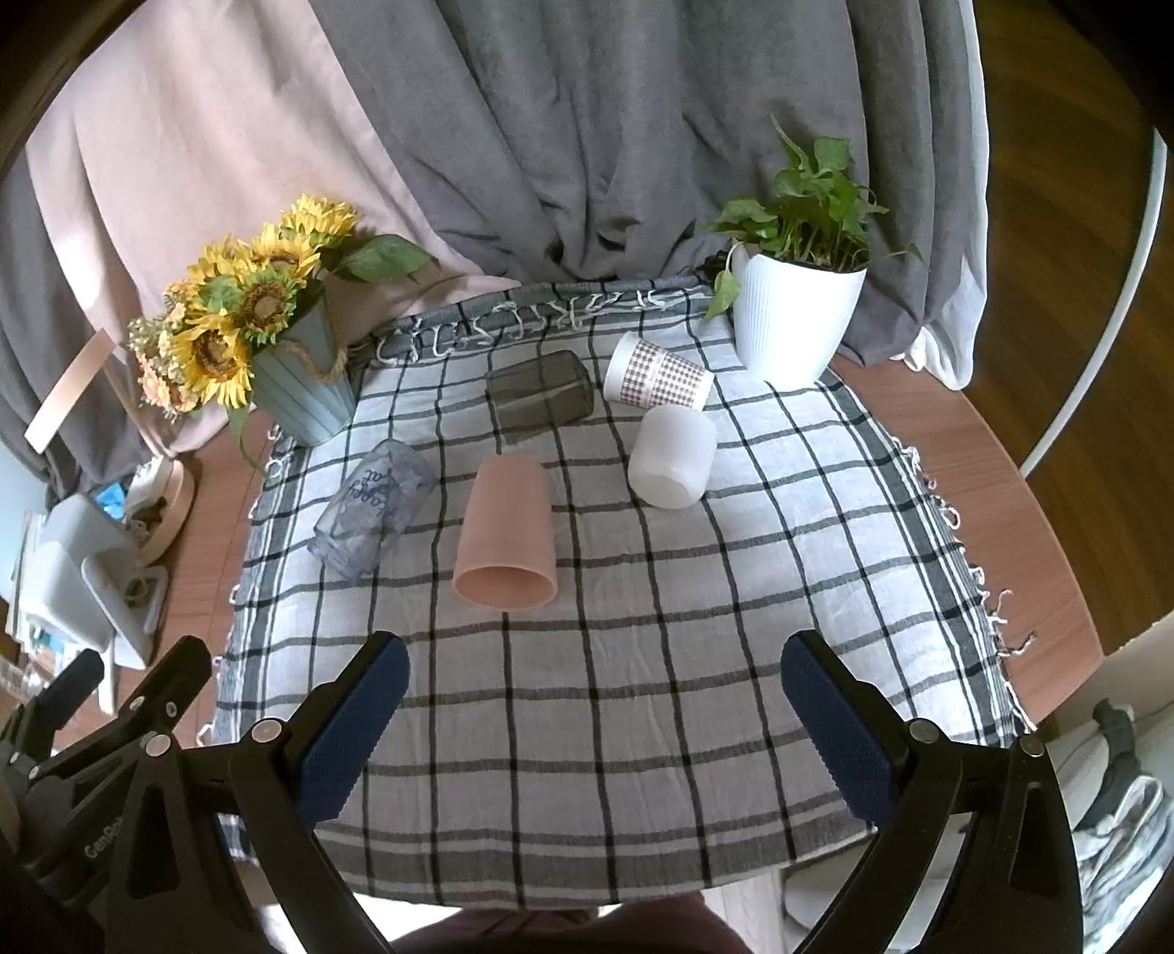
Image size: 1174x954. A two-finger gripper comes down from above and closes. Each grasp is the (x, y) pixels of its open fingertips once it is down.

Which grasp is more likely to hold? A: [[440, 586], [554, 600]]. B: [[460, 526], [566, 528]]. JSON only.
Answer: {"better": "B", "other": "slips"}

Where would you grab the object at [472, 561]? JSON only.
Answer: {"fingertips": [[457, 531], [566, 521]]}

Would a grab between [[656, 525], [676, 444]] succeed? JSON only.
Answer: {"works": false, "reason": "finger_hits_object"}

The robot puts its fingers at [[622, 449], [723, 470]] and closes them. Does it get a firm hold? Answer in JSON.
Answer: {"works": true}

